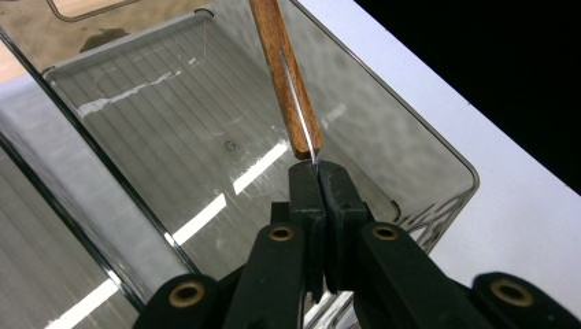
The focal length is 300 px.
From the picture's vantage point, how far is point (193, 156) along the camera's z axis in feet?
0.71

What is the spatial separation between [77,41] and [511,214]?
386 millimetres

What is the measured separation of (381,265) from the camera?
0.06m

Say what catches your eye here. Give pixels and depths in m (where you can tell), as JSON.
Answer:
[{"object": "smooth brown wooden handle", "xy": [287, 82], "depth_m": 0.099}, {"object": "clear ribbed plastic bin", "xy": [384, 117]}]

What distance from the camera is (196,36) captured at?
0.27 meters

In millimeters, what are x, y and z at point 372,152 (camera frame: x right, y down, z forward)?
(63, -9, 230)

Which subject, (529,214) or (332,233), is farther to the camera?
(529,214)

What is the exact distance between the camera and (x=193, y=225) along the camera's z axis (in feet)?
0.64

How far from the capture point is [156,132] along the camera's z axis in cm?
21.8

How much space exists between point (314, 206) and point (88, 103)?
0.21 meters

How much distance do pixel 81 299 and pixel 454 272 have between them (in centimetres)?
25.3

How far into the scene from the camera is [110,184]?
19.4 centimetres

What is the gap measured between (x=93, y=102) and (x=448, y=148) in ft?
0.81

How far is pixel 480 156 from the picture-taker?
288 millimetres

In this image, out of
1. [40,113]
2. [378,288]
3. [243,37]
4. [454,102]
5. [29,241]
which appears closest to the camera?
[378,288]

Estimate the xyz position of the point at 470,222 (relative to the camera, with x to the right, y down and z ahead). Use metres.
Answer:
(0.155, 0.049, 0.253)

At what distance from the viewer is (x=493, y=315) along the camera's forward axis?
2.05 inches

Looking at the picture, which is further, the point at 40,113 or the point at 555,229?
the point at 555,229
